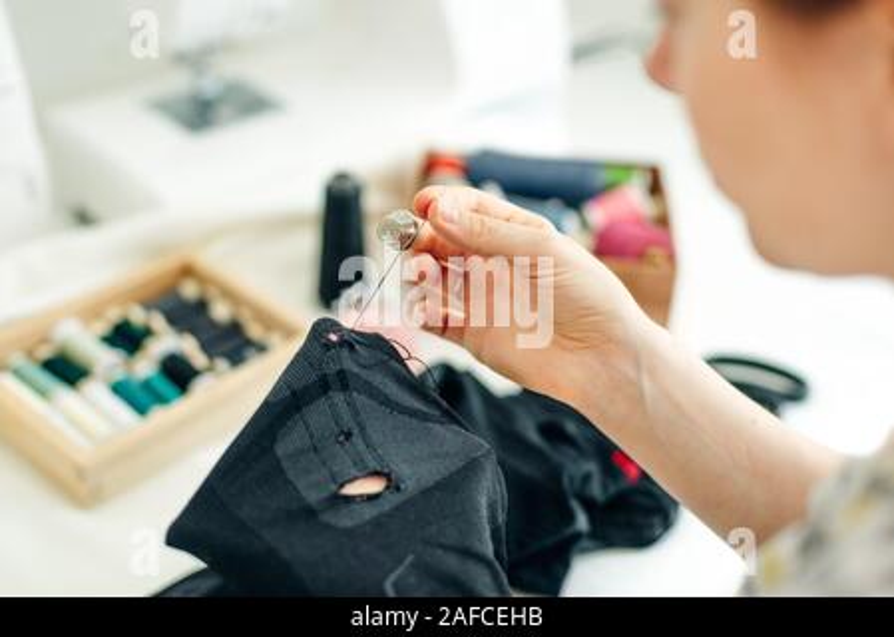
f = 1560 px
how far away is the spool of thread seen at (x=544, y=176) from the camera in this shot 1292 mm.
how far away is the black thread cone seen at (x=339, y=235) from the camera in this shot 1206 mm.
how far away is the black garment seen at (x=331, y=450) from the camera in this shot 893 mm.
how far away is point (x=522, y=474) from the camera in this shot 1034 mm.
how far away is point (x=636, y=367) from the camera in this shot 967 mm.
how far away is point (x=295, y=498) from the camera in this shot 870 mm.
